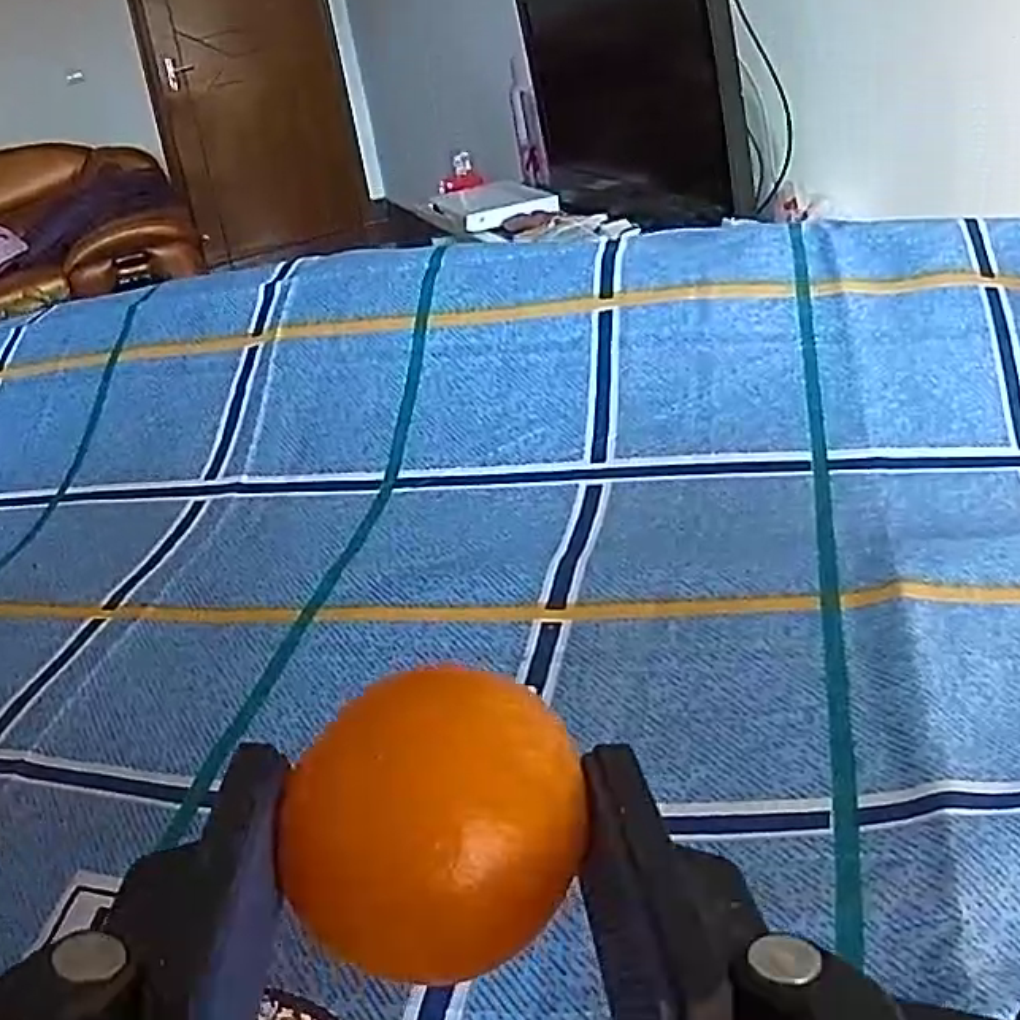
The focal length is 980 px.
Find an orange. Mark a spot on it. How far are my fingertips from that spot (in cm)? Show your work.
Where the fingertips would meet: pixel (433, 789), depth ≈ 12.9 cm
Orange: pixel (435, 812), depth ≈ 10.2 cm
Ahead = object depth − fingertip depth = 10.2 − 12.9 = -2.7 cm
Right of the fingertips ≈ 0.0 cm
Down from the fingertips ≈ -0.5 cm
Distance = √(ahead² + right² + down²) = √((-2.7)² + 0.0² + (-0.5)²) = 2.7 cm
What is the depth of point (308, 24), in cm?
405.9
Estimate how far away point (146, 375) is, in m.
0.439
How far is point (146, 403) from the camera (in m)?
0.431
